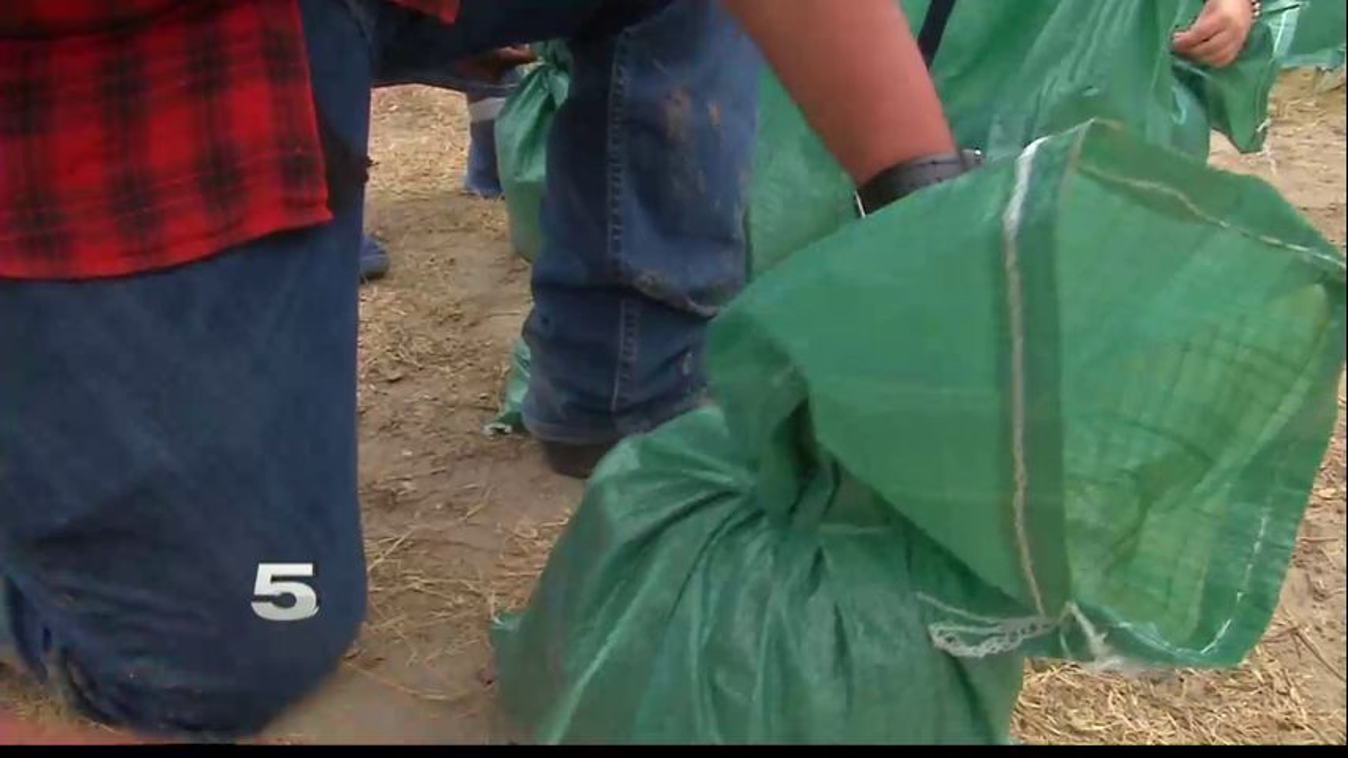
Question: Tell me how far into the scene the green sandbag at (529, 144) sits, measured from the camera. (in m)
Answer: about 3.002 m

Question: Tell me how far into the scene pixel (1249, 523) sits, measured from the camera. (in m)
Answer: about 1.939 m

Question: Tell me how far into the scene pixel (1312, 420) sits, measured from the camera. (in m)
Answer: about 1.893 m

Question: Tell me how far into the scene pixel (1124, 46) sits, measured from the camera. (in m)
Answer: about 2.572 m

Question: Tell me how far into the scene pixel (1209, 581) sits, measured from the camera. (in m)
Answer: about 1.942 m

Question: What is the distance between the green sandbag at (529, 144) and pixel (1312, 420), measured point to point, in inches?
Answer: about 54.1 in

